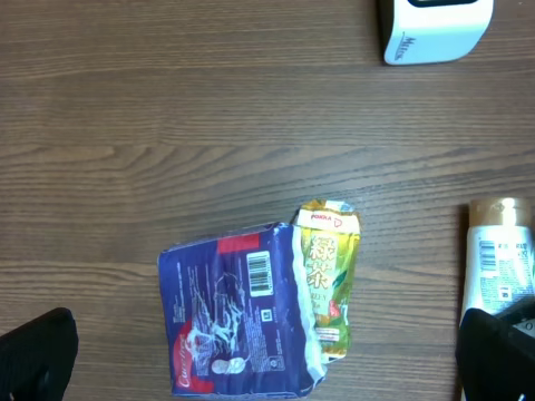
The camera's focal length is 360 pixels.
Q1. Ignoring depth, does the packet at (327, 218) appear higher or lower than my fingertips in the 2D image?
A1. Higher.

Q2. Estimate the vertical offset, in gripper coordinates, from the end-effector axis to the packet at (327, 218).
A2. 0.086m down.

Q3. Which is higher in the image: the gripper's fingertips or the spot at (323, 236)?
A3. The spot at (323, 236).

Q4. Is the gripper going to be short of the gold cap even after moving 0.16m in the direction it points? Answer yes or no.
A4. Yes.

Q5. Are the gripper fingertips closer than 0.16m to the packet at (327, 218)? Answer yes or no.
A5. No.

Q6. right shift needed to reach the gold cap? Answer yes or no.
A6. Yes.

